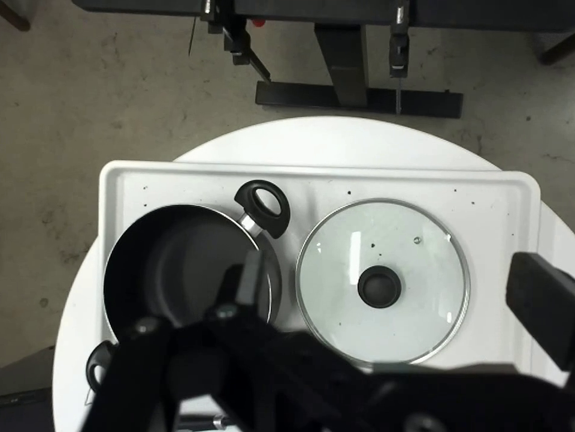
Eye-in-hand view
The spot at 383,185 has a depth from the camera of 629 mm.
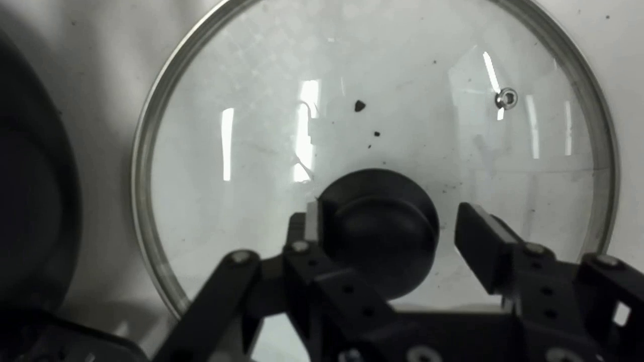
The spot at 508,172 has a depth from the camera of 186 mm.
